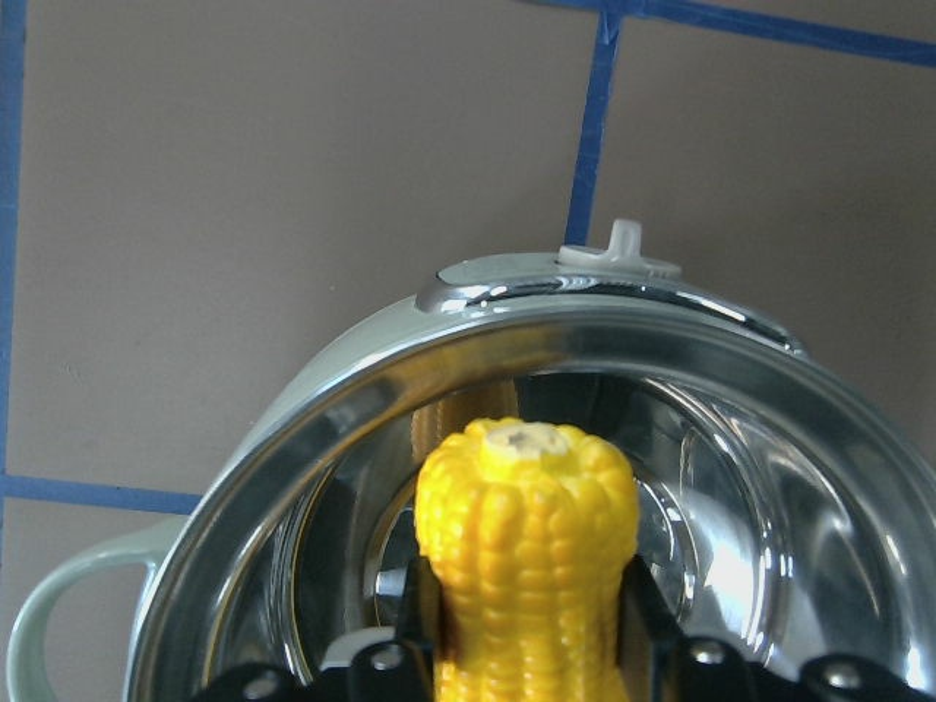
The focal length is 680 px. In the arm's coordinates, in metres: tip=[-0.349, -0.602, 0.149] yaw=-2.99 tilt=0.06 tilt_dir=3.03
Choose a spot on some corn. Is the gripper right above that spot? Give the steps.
Corn: pixel (524, 505)
Going straight down, the gripper lands at: (524, 596)
Error right in the image ≈ -0.003 m
Error up in the image ≈ 0.029 m
Image right, in the arm's axes = (cos(yaw), sin(yaw)) = (cos(-2.99), sin(-2.99)) = (-0.989, -0.151)
Image up, in the arm's axes = (-sin(yaw), cos(yaw)) = (0.151, -0.989)
Move = error right * image right + error up * image up = -0.003 * (-0.989, -0.151) + 0.029 * (0.151, -0.989) = (0.007, -0.028) m
Target = tip + move = (-0.349, -0.602) + (0.007, -0.028) = (-0.342, -0.630) m
Distance to move = sqrt(0.007^2 + (-0.028)^2) = 0.029 m
Lined up (within 0.02 m)? 0.029 >= 0.02, so no
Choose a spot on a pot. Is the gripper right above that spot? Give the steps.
Pot: pixel (787, 519)
Going straight down, the gripper lands at: (524, 596)
Error right in the image ≈ 0.102 m
Error up in the image ≈ -0.012 m (as if seen from straight overhead; perspective puts the point's pixel above the landing spot)
Image right, in the arm's axes = (cos(yaw), sin(yaw)) = (cos(-2.99), sin(-2.99)) = (-0.989, -0.151)
Image up, in the arm's axes = (-sin(yaw), cos(yaw)) = (0.151, -0.989)
Move = error right * image right + error up * image up = 0.102 * (-0.989, -0.151) + (-0.012) * (0.151, -0.989) = (-0.103, -0.004) m
Target = tip + move = (-0.349, -0.602) + (-0.103, -0.004) = (-0.452, -0.606) m
Distance to move = sqrt((-0.103)^2 + (-0.004)^2) = 0.103 m
Lined up (within 0.02 m)? 0.103 >= 0.02, so no
